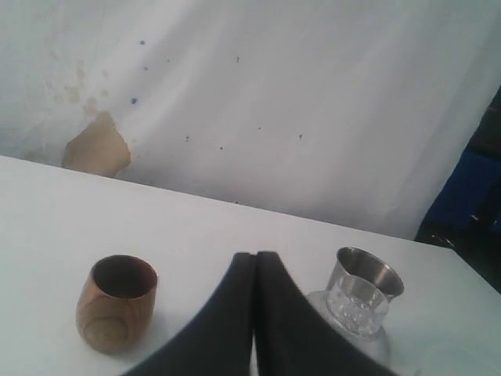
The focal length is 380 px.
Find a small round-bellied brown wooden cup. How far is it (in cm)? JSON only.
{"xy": [116, 301], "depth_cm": 36.4}
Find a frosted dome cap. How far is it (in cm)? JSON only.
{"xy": [355, 308], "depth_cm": 45.5}
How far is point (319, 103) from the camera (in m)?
0.779
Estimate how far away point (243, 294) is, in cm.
8.9
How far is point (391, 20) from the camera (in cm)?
73.9
